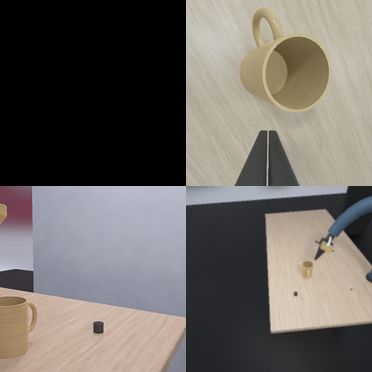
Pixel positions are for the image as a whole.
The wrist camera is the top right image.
the spot at pixel 234,127 z-depth:
0.242 m
the mug @ 286,68 depth (from camera):
0.260 m
estimated depth of the spot at pixel 340,162:
0.336 m
distance the mug @ 286,68 to the spot at pixel 190,148:
0.173 m
range to the spot at pixel 237,126:
0.244 m
far object the spot at pixel 355,129 vs the spot at pixel 190,148:
The spot at pixel 355,129
distance from camera to the spot at pixel 318,135:
0.306 m
